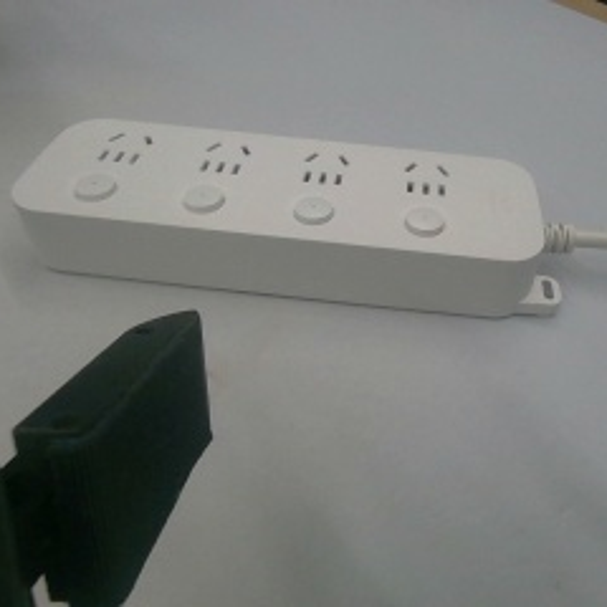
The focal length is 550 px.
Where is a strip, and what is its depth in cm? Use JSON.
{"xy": [284, 211], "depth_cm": 20.7}
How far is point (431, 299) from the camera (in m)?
0.213
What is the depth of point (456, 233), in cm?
20.4
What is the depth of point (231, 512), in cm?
16.0
